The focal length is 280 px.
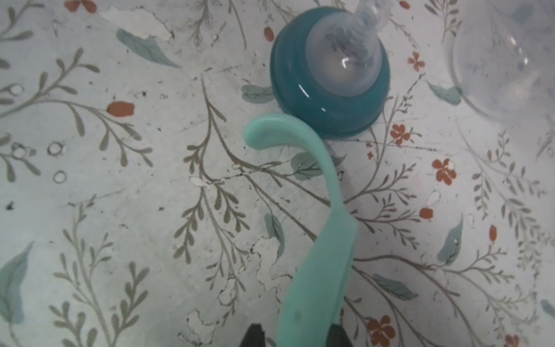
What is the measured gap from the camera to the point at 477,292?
0.506ft

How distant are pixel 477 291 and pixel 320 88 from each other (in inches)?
5.66

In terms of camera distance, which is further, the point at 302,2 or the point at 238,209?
the point at 302,2

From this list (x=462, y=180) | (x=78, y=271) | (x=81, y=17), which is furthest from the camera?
(x=462, y=180)

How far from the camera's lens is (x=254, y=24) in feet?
0.523

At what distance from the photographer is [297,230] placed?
0.141m

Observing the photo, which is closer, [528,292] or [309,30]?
[309,30]

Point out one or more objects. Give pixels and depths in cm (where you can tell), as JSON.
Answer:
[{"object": "teal nipple collar", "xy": [332, 74], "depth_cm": 13.3}, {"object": "mint two-handled ring", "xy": [314, 267]}]

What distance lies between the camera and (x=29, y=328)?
0.113 metres

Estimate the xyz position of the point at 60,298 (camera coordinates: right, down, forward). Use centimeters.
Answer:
(-8.8, 4.8, 11.7)

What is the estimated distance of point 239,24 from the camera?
0.158 metres

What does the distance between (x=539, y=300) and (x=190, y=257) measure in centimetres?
21.3

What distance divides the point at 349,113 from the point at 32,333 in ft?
0.527

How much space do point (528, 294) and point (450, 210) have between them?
0.072 meters

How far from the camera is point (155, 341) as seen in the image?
120mm

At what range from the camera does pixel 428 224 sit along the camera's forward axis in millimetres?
156

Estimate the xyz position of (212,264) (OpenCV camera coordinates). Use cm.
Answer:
(-3.0, 4.0, 13.0)

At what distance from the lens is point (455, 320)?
148mm
